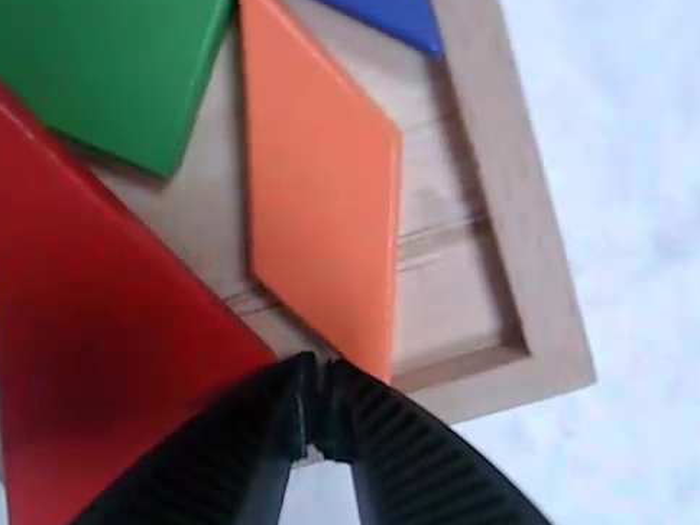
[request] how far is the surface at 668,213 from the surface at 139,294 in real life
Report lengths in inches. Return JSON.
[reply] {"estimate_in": 3.8}
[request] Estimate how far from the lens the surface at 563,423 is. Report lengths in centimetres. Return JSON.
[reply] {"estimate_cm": 13.5}
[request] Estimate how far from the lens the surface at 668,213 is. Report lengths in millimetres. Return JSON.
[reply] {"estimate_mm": 120}
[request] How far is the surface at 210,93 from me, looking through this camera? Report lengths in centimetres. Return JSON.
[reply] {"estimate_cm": 11.7}
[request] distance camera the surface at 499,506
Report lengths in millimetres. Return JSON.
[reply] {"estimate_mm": 88}
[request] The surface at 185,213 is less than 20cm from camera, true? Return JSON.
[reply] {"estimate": true}
